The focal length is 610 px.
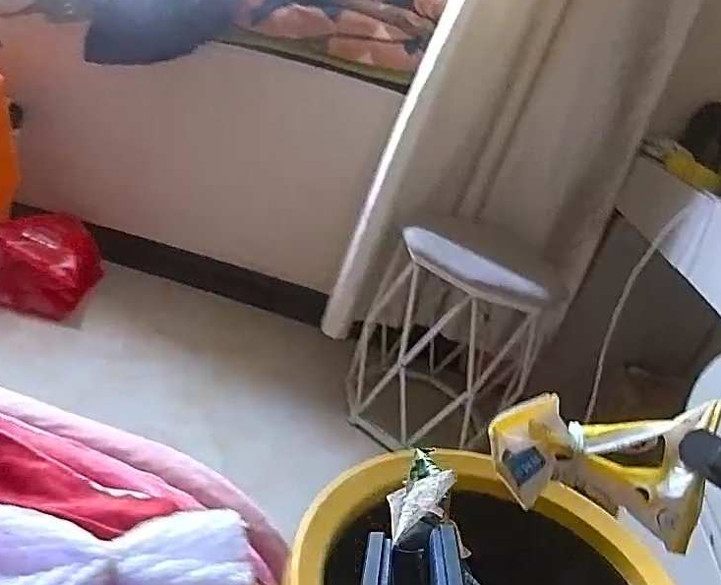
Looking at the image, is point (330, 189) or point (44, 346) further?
point (330, 189)

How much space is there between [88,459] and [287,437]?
0.886 m

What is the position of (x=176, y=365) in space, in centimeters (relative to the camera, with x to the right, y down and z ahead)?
(-41.0, 15.1, 130.1)

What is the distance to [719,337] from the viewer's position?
4.386 feet

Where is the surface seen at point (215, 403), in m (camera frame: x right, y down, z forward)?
(-0.303, 0.223, 1.223)

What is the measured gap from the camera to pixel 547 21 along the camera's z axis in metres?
1.158

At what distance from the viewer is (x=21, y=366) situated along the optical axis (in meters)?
1.126

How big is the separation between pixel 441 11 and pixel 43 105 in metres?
1.035

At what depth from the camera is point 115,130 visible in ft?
4.765

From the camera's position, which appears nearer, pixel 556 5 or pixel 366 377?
pixel 556 5

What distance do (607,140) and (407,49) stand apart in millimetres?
489

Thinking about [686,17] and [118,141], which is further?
[118,141]

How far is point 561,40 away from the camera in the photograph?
1.182m

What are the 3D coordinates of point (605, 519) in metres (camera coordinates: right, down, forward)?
(0.182, 0.164, 0.399)

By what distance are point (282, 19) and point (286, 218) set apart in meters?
0.501

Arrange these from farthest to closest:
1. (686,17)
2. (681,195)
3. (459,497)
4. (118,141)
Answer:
(118,141) → (686,17) → (681,195) → (459,497)

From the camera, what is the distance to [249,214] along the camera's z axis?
152.2 cm

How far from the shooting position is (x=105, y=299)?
1.443 meters

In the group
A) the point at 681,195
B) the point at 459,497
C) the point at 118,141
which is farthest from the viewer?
the point at 118,141

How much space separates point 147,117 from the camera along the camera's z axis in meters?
1.435

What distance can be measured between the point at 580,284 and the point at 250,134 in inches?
34.36

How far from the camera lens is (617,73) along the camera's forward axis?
118.8 centimetres

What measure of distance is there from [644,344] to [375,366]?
68.5 cm
